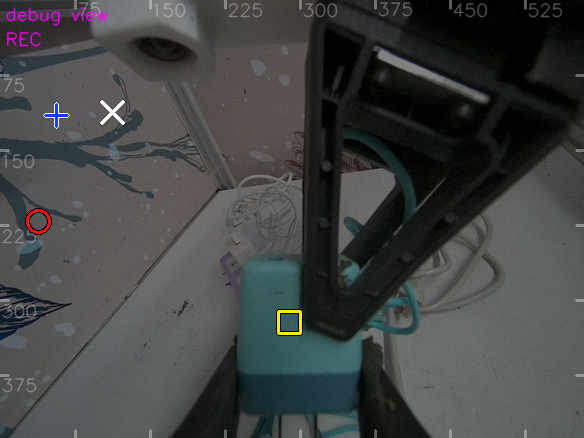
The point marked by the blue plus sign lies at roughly 42 cm from the camera.
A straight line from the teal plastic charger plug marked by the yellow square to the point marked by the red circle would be 50 cm long.
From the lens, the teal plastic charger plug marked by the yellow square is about 8 cm away.
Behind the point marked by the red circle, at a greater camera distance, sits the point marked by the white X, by 10 cm.
